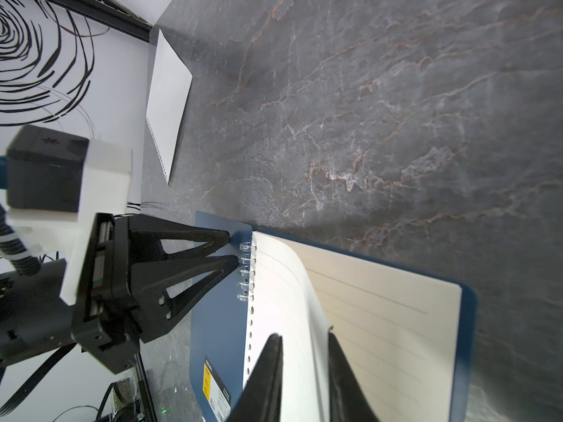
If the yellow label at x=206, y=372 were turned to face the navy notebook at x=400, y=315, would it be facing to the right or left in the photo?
Right
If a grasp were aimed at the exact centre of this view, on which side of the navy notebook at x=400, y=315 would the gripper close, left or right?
Left
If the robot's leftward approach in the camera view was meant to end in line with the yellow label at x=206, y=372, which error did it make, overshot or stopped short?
Stopped short
